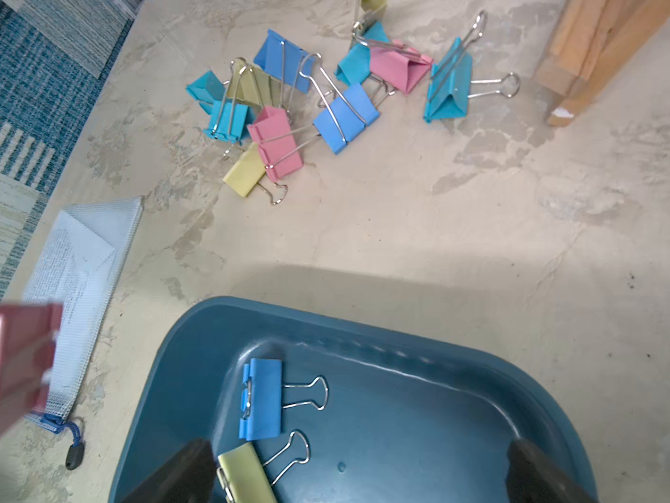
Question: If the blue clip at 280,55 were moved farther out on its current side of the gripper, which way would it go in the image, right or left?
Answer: Left

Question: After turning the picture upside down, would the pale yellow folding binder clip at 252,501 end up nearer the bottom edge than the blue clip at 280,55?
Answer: No

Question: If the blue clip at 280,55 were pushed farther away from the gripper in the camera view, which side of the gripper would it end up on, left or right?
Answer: Left

